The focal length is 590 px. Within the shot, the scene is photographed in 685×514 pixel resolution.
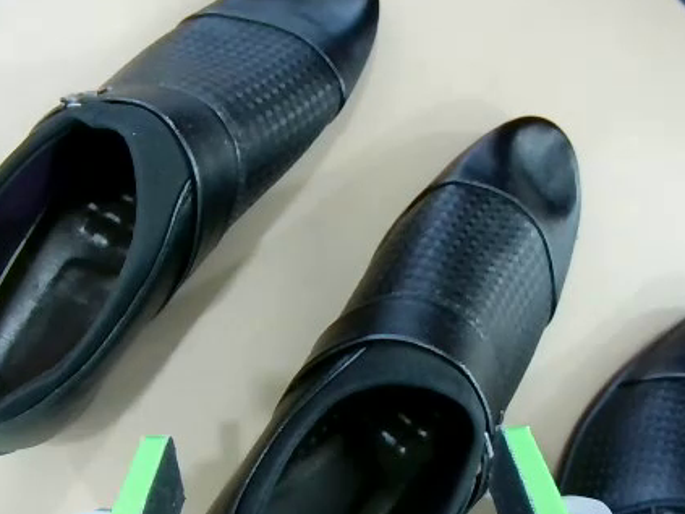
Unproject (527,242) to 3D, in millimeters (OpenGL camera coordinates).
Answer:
(79, 7, -245)

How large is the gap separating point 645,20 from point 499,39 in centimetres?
12.3

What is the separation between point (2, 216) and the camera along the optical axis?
176 millimetres

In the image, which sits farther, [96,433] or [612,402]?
[612,402]

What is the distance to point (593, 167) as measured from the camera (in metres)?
0.31

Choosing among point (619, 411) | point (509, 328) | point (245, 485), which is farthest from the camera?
point (619, 411)

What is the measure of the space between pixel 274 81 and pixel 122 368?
0.14 metres

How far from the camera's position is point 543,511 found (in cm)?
9.9

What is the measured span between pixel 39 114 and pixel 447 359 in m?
0.22

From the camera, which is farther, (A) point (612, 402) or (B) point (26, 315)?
(A) point (612, 402)

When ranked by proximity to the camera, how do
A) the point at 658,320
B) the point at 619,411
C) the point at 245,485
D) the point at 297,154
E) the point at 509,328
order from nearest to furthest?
the point at 245,485, the point at 509,328, the point at 297,154, the point at 619,411, the point at 658,320

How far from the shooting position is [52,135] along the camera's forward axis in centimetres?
17.3

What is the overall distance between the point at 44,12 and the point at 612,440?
36.2 centimetres

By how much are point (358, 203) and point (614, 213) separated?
0.14m

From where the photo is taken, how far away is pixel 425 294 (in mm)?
205

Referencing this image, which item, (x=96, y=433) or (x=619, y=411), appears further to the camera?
(x=619, y=411)

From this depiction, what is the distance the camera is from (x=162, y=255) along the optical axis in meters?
0.17

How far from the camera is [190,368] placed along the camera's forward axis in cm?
25.0

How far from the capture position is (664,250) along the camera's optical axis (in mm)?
306

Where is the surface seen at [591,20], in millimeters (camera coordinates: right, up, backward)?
(156, 149, -327)

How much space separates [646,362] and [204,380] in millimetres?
222

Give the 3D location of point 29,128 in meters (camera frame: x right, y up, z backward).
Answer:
(-0.152, 0.064, -0.256)

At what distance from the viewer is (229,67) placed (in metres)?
0.22
